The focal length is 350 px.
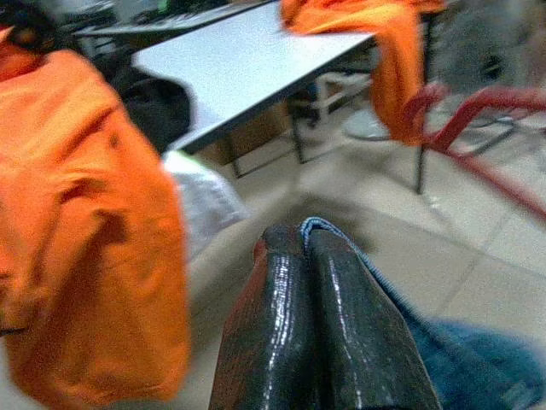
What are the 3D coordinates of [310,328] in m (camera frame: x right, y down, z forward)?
(0.006, 0.022, 0.061)

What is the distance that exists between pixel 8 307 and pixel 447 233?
3.543ft

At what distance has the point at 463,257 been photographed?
0.976m

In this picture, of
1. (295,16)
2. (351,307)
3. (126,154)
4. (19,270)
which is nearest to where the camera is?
(351,307)

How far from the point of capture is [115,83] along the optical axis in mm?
388

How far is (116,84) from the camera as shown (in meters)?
0.386

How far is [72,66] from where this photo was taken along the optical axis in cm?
33.5

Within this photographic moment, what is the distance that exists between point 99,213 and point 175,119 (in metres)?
0.166

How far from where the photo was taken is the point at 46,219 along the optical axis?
24.3cm

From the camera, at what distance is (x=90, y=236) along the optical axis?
10.47 inches

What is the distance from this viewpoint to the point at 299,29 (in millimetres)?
709

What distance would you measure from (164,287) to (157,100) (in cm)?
19.9

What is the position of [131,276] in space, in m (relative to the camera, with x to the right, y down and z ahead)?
(-0.127, 0.064, 0.303)

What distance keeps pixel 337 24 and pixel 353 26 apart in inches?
1.19

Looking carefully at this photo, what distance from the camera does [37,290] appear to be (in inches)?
9.78

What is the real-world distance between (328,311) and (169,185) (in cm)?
29.6

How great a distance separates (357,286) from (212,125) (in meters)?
0.377

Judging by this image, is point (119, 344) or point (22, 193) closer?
point (22, 193)

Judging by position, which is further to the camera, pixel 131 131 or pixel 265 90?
pixel 265 90

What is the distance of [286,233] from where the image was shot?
8.7cm

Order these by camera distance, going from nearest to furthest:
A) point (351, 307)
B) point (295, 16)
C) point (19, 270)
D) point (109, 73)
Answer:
point (351, 307), point (19, 270), point (109, 73), point (295, 16)

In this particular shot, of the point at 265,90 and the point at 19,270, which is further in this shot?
the point at 265,90

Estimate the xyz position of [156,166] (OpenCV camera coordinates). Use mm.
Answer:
(-115, -36, 330)
